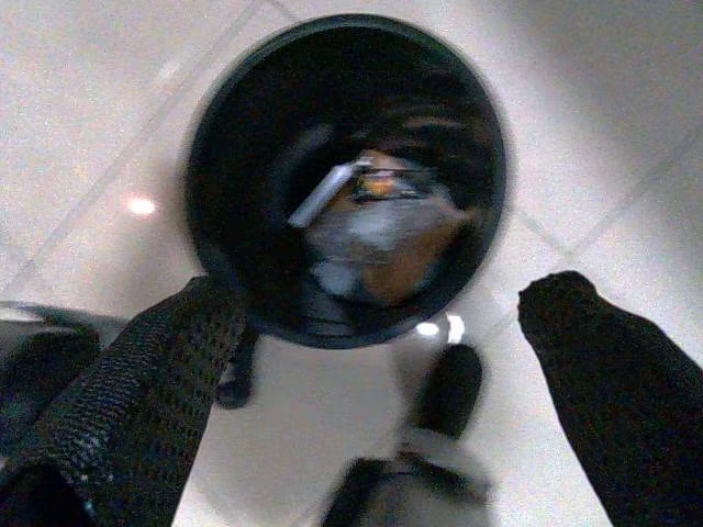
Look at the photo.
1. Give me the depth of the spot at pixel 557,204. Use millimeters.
It's roughly 528 millimeters from the lens.
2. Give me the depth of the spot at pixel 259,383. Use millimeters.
It's roughly 591 millimeters from the lens.
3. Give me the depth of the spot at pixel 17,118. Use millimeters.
It's roughly 695 millimeters from the lens.
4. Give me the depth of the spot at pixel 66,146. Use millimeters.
It's roughly 670 millimeters from the lens.
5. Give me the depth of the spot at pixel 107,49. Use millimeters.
It's roughly 663 millimeters from the lens.
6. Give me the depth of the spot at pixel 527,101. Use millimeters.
It's roughly 528 millimeters from the lens.
